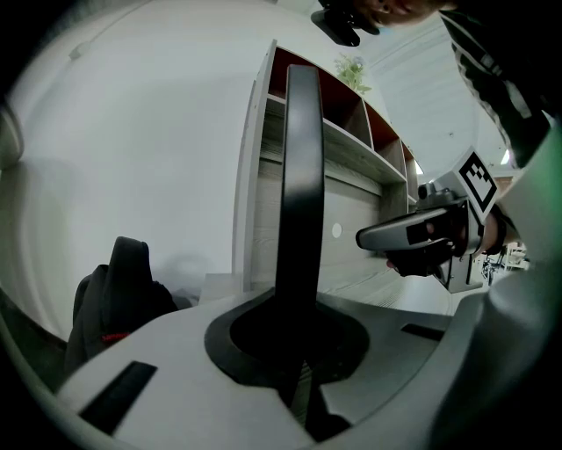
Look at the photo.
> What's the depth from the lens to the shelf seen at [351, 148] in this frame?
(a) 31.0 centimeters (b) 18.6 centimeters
a
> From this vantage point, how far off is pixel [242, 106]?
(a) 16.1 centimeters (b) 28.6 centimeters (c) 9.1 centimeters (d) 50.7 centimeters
b
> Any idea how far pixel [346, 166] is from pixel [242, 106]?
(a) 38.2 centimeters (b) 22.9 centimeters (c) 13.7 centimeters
a
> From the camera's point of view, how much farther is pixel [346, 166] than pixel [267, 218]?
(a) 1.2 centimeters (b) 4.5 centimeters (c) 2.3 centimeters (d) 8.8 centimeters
d
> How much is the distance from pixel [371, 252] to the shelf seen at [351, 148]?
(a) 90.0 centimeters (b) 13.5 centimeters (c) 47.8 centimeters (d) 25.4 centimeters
c
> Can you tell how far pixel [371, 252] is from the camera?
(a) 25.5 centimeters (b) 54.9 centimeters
b
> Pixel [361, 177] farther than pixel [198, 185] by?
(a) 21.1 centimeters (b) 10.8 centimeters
a
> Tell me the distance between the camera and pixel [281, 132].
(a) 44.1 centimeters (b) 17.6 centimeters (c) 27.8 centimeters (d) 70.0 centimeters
c
